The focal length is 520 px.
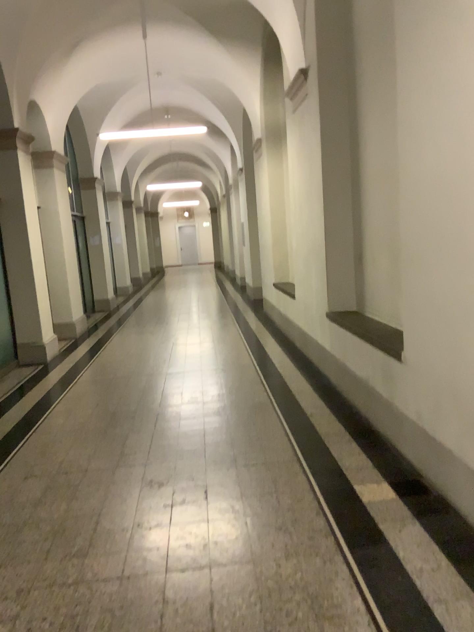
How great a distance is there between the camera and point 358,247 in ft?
15.9

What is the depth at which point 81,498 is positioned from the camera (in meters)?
3.11

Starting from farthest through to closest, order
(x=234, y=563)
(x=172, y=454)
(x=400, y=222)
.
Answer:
1. (x=172, y=454)
2. (x=400, y=222)
3. (x=234, y=563)

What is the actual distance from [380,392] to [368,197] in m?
1.73

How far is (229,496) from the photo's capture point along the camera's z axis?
3006 millimetres

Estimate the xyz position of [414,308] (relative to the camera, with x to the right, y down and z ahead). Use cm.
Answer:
(100, 0, 292)

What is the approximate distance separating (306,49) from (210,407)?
3.42 meters

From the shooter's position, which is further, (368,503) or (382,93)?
(382,93)

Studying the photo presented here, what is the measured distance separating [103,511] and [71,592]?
68 cm

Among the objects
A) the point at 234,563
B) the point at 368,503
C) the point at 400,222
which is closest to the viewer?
the point at 234,563

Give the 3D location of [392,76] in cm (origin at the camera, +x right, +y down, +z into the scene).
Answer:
(101, -150, 339)

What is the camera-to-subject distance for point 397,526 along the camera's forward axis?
2572mm

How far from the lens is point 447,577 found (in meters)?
2.18

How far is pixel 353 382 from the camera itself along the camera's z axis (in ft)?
14.3

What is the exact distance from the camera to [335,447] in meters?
3.60

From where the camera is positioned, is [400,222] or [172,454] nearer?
[400,222]

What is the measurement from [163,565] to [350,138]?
12.4ft

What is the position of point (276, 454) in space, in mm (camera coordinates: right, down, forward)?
(275, 984, 3549)

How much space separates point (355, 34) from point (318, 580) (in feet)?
13.4

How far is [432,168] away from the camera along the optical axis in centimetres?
262

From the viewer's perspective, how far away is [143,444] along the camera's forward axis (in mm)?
3881

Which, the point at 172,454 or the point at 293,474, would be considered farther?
the point at 172,454

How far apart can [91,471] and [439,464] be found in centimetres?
217
